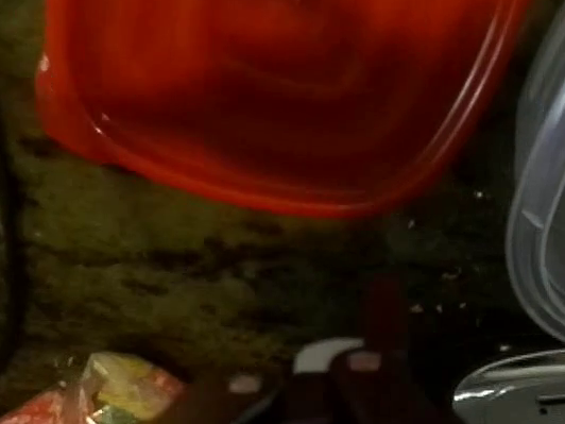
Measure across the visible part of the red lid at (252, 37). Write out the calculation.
Actual span ≈ 15.9 cm
Edges: (45, 37), (515, 37)
Apparent span = 515 - 45 = 470 px
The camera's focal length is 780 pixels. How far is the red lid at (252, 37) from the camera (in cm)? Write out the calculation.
Distance = focal length * actual span / apparent span = 780 * 15.9 / 470 = 26.4 cm
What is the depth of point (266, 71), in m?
0.275
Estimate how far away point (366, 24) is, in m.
0.277
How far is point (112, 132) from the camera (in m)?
0.274
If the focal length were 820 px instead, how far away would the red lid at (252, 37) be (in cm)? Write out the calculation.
Distance = focal length * actual span / apparent span = 820 * 15.9 / 470 = 27.7 cm
